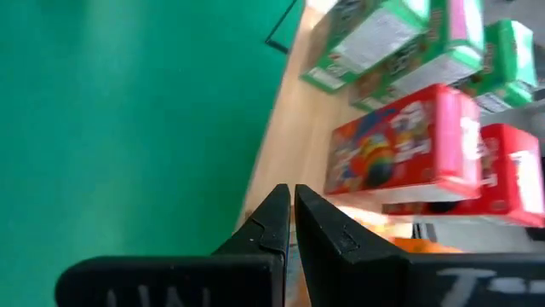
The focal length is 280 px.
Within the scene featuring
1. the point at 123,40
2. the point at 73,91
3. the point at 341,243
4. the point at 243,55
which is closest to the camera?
the point at 341,243

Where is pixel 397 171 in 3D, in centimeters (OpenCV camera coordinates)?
(9.1, 1.4, 19.7)

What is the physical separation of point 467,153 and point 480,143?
63mm

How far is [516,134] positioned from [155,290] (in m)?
0.271

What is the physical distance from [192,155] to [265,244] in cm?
33.2

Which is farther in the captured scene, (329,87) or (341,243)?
(329,87)

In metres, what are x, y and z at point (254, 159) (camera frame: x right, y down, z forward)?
(-0.024, 0.012, 0.411)

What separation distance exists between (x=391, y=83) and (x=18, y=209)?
40.2 centimetres

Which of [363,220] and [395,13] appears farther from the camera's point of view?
[363,220]

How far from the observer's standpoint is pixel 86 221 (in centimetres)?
31.2

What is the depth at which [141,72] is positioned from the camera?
373mm

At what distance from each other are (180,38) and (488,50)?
374 millimetres

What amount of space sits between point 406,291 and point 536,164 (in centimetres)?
25.1

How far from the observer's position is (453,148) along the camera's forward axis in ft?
0.572

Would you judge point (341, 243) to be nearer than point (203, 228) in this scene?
Yes

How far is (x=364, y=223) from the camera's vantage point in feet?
0.930

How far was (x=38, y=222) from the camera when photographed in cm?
29.5

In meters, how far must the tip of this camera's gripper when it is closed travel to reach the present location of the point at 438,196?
0.131

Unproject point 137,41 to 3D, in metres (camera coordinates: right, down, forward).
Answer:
(-0.183, -0.153, 0.380)

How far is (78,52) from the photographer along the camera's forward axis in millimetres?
347

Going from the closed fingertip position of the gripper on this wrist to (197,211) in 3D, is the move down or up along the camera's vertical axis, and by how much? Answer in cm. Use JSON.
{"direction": "down", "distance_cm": 6.0}

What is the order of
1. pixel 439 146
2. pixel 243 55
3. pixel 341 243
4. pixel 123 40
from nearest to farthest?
pixel 341 243 < pixel 439 146 < pixel 123 40 < pixel 243 55

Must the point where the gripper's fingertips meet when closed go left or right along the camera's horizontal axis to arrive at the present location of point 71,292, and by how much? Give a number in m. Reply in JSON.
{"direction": "left", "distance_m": 0.036}

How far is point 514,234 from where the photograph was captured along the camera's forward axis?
6.248ft

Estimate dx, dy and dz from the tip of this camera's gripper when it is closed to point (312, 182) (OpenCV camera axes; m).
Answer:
(0.031, 0.012, 0.161)

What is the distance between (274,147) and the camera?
0.862 feet

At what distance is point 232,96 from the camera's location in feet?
1.377
